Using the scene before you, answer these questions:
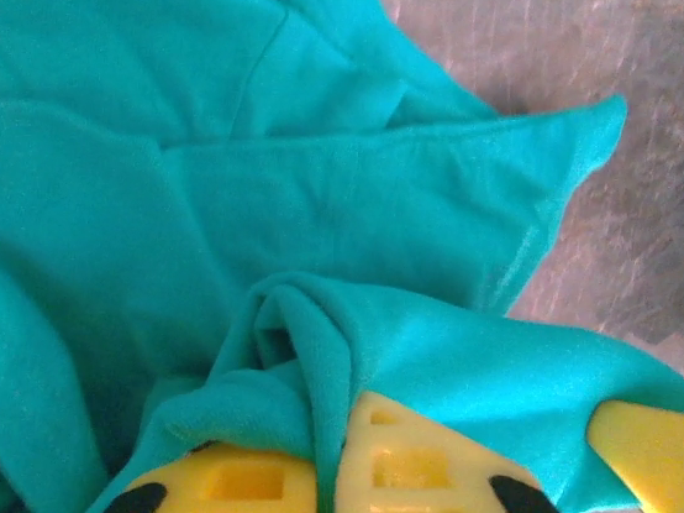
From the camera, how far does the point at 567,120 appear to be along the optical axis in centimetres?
18.4

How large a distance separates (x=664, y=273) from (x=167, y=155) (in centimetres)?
33.7

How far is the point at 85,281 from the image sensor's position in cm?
12.0

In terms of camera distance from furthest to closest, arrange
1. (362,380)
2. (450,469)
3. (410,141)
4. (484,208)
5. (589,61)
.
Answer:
(589,61) > (484,208) > (410,141) > (362,380) > (450,469)

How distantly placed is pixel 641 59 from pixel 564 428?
176 millimetres

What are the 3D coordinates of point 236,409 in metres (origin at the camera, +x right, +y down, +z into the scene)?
(-0.016, 0.023, 0.072)

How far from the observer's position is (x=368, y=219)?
0.512 ft

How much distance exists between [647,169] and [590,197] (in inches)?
1.94

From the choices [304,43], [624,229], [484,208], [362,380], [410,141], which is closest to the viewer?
[362,380]

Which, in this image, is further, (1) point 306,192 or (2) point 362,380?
(1) point 306,192

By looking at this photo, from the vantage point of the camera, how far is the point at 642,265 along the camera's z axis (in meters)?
0.307

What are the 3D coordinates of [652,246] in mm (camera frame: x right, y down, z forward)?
(190, -6, 304)

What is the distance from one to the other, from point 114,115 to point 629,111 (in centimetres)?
23.0

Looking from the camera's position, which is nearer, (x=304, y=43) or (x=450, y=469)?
(x=450, y=469)

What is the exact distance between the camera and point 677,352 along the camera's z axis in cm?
40.8

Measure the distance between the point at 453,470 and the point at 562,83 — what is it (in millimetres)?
182

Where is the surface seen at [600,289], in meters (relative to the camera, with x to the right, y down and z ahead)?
(0.151, 0.019, 0.289)

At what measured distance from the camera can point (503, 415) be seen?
4.96 inches

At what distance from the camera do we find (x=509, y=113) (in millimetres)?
189

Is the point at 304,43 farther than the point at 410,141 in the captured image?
No

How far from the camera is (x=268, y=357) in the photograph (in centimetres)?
10.6

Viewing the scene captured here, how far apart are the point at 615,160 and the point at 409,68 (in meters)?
0.146

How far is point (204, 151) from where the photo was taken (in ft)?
0.403
